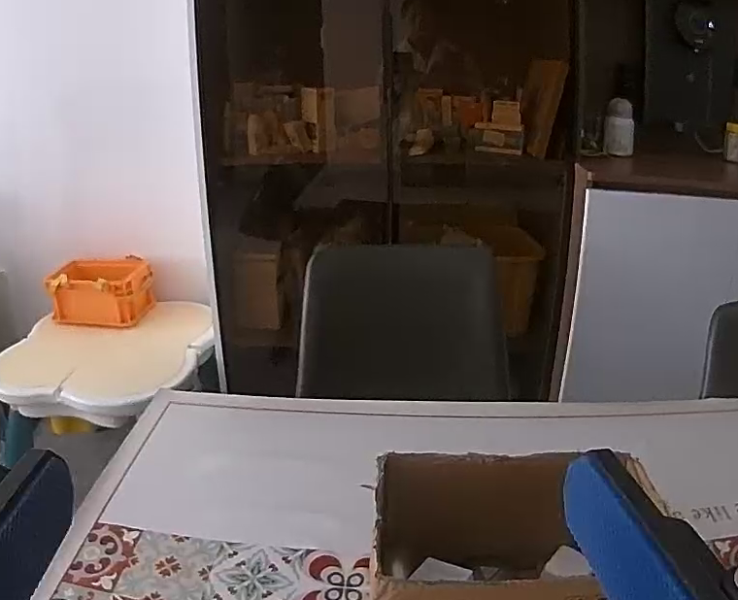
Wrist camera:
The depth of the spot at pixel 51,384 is 1.33 meters.
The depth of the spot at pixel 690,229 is 1.16 meters.
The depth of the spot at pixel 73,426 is 1.41 meters.
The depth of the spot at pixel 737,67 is 1.36 meters.
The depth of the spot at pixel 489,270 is 1.13 meters.
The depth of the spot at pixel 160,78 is 1.57 meters.
